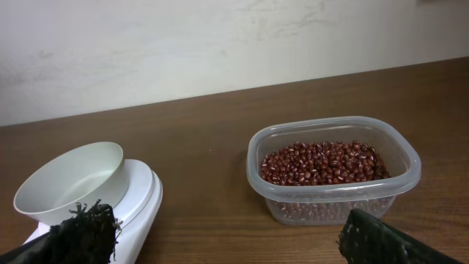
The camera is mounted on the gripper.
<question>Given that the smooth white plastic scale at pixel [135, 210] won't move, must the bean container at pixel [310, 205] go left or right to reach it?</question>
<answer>left</answer>
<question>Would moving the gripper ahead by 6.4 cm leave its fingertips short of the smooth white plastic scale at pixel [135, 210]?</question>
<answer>yes</answer>
